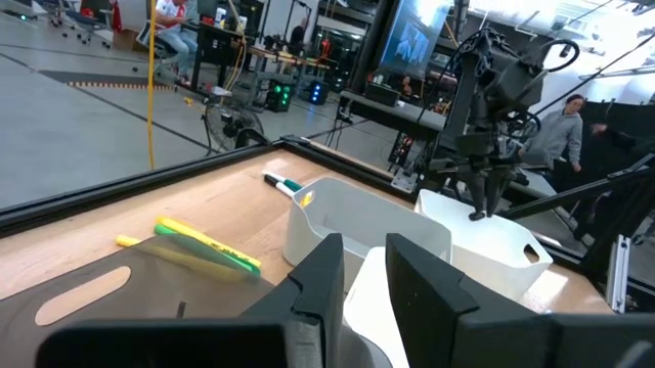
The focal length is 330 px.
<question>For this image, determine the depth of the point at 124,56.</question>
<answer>4210 mm.</answer>
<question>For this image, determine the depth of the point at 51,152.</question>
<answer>1924 mm.</answer>
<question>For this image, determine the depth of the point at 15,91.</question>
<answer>2532 mm.</answer>
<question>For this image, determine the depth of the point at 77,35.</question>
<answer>4430 mm.</answer>
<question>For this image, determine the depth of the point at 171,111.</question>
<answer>3132 mm.</answer>
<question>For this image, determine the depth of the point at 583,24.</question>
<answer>3648 mm.</answer>
